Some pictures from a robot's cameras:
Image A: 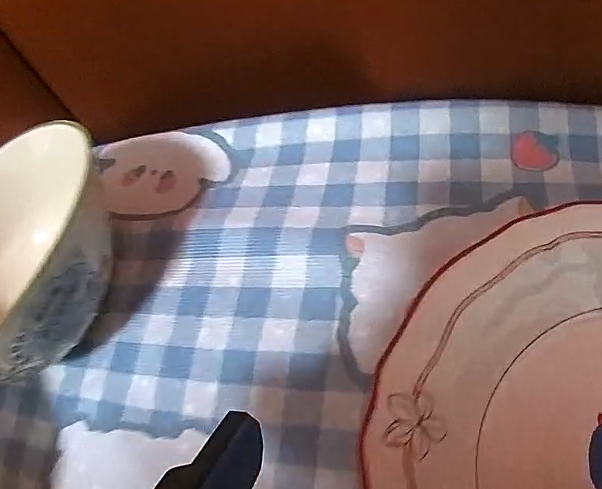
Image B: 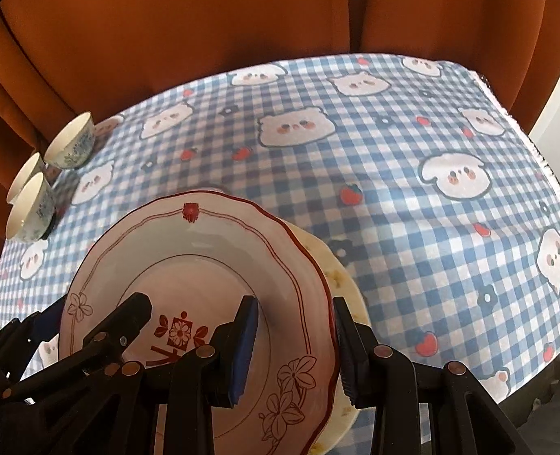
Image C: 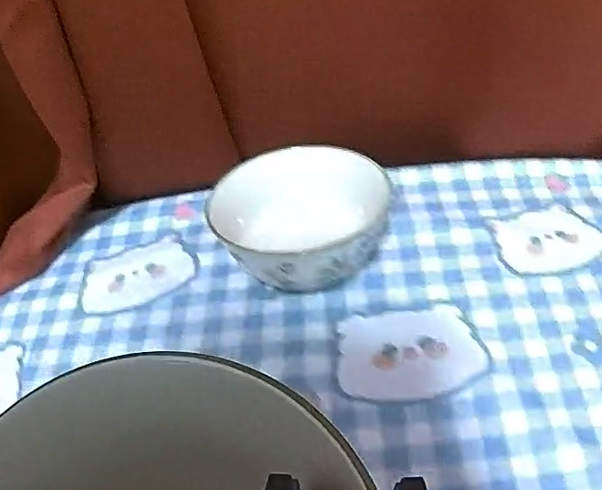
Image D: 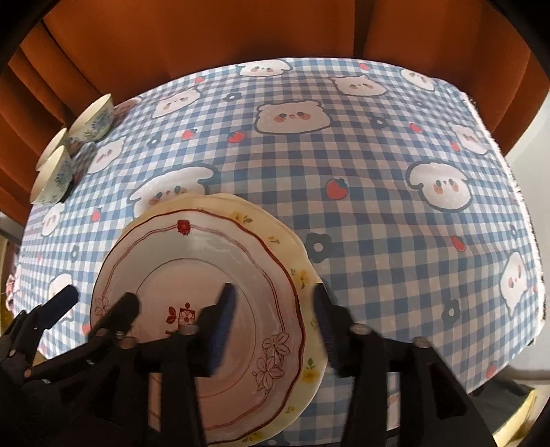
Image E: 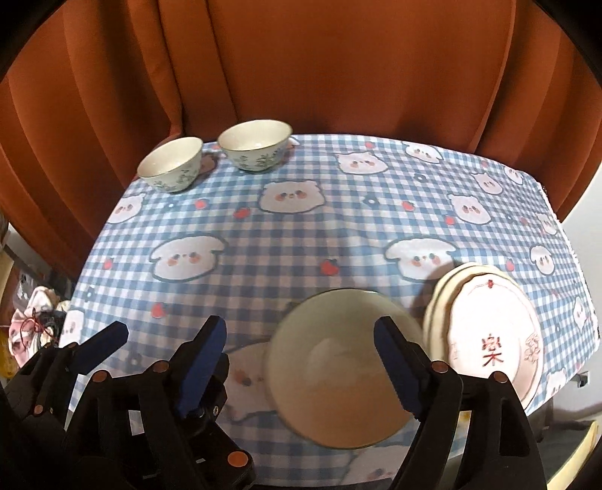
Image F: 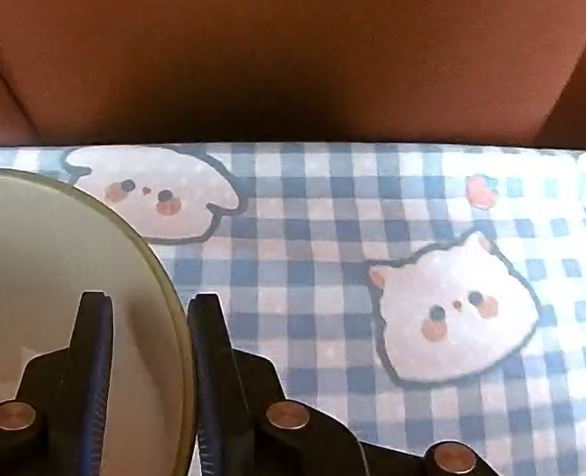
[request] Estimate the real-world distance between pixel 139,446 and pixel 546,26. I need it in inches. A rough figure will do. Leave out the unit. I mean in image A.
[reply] 10
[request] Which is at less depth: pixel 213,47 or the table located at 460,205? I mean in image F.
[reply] pixel 213,47
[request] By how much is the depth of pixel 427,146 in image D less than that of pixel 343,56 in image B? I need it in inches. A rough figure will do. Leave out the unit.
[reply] 7
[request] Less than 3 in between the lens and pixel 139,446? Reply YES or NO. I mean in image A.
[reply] NO
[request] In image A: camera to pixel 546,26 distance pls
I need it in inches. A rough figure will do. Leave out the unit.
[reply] 8
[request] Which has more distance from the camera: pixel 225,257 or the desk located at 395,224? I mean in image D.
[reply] desk located at 395,224
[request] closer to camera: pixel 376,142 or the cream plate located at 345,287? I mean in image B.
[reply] cream plate located at 345,287
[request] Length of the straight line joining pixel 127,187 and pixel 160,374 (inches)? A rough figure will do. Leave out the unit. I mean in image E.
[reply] 24
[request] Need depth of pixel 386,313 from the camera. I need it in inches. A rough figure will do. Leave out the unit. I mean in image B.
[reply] 7
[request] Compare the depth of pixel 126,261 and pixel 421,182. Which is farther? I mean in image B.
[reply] pixel 421,182
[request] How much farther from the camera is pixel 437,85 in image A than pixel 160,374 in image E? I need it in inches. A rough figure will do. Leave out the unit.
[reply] 7
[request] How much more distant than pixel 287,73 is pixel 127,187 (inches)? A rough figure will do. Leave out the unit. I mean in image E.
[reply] 5
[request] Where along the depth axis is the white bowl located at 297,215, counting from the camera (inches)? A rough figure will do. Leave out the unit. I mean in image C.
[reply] 17
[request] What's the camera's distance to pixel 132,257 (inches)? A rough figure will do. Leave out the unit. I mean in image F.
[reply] 5
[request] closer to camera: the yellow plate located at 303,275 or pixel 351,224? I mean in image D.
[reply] yellow plate located at 303,275
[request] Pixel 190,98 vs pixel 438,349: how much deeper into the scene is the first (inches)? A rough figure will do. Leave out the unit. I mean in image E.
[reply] 7
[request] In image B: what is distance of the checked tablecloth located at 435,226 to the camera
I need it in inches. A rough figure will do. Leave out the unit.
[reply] 9
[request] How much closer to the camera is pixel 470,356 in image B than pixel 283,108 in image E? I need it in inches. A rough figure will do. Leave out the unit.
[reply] 10
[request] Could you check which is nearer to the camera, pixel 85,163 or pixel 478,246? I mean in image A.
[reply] pixel 478,246
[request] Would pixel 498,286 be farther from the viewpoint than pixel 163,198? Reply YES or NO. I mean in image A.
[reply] NO
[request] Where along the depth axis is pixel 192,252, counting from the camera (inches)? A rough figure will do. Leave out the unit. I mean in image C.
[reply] 18
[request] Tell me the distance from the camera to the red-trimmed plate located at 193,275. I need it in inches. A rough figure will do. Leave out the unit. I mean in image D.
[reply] 6
